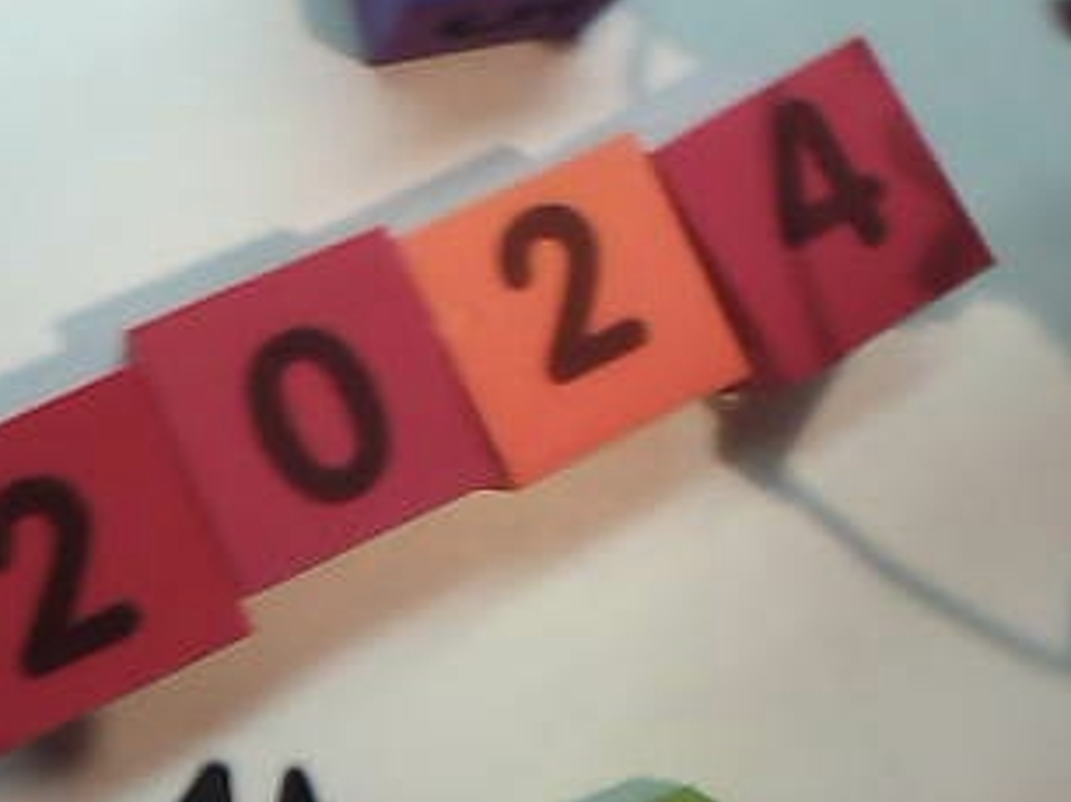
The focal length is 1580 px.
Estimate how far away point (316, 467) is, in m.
0.28
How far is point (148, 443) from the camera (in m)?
0.27
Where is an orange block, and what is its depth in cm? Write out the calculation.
Location: (572, 302)
Opposite edges: (517, 186), (631, 426)
Span in pixels = √((631 − 517)² + (426 − 186)²) = 266 px
Real span ≈ 4.8 cm
Depth = focal length × real span ÷ span in pixels = 1580 × 4.8 ÷ 266 = 28.5 cm
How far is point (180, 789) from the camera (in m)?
0.31
